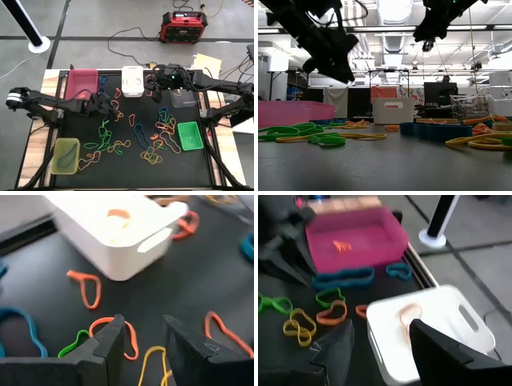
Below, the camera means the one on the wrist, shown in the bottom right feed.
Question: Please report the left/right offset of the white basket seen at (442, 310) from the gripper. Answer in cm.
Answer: The lateral shift required before the jaws line up with the white basket seen at (442, 310) is 14.6 cm to the right.

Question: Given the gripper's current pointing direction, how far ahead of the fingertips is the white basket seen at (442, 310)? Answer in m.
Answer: The approach-axis offset between the TCP and the white basket seen at (442, 310) is 0.258 m.

